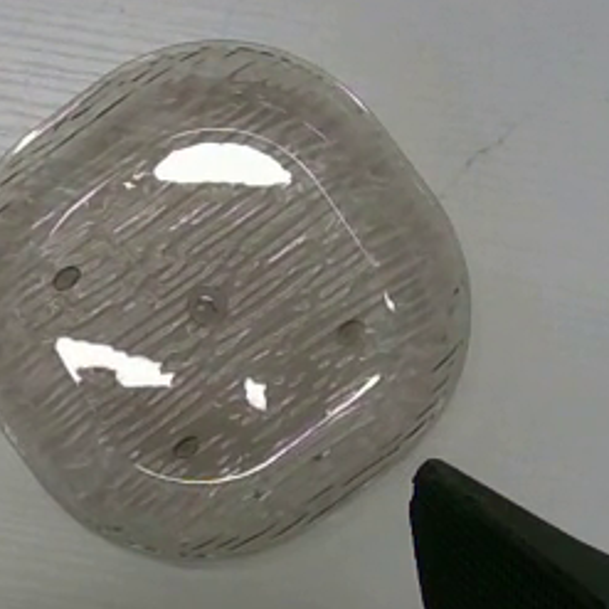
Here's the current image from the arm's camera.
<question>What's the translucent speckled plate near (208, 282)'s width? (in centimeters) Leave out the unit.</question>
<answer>15.3</answer>
